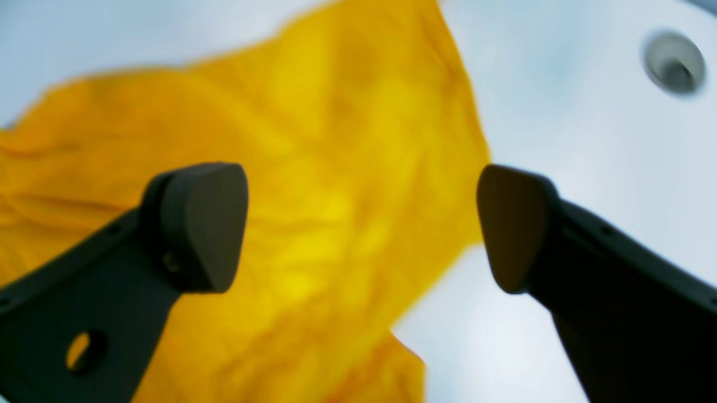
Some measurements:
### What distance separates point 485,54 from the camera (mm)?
Approx. 277 mm

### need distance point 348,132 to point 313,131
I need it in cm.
Approx. 3.3 cm

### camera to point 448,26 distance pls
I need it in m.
Approx. 0.284 m

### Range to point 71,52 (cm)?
Approx. 32.5 cm

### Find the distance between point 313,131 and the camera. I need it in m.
Approx. 0.283 m

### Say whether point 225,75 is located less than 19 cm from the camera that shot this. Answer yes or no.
No

